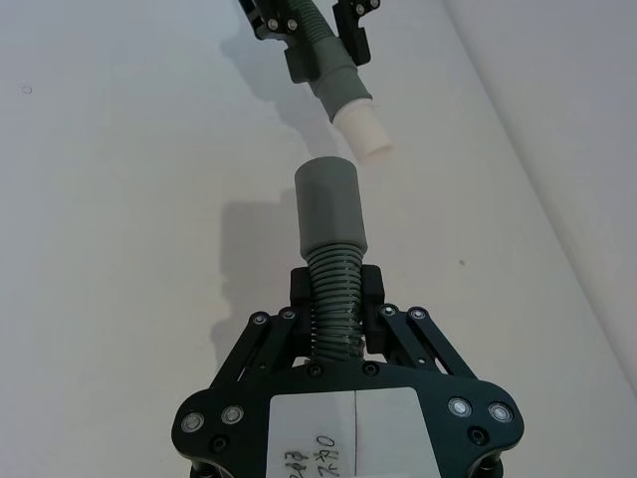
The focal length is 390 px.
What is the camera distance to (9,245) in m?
0.22

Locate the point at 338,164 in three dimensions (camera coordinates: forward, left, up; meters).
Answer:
(0.176, -0.008, 0.033)

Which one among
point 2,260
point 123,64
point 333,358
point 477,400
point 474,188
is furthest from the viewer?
point 474,188

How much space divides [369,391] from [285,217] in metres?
0.20

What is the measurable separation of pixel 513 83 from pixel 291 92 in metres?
0.36

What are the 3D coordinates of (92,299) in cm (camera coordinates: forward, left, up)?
(22.5, 13.2, -3.5)

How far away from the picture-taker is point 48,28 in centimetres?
28.2

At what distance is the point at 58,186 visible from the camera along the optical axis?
24.6 cm

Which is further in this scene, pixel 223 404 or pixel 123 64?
pixel 123 64

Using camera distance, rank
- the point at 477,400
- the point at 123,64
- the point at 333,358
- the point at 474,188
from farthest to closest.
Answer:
the point at 474,188
the point at 123,64
the point at 333,358
the point at 477,400

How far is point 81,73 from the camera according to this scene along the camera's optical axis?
0.28 metres

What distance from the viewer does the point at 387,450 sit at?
94 mm

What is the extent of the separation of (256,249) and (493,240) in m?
0.27

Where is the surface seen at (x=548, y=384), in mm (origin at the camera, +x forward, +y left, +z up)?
(353, -208, -133)

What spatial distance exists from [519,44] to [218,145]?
46.0cm

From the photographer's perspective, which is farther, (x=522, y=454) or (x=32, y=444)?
(x=522, y=454)

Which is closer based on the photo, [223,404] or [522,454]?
[223,404]

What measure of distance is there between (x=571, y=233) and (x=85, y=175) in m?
0.54

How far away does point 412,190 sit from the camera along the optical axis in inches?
15.74

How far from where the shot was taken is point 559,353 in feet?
1.25

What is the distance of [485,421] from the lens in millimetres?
100

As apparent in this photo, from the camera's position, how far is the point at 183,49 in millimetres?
323

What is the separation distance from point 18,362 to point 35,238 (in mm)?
72
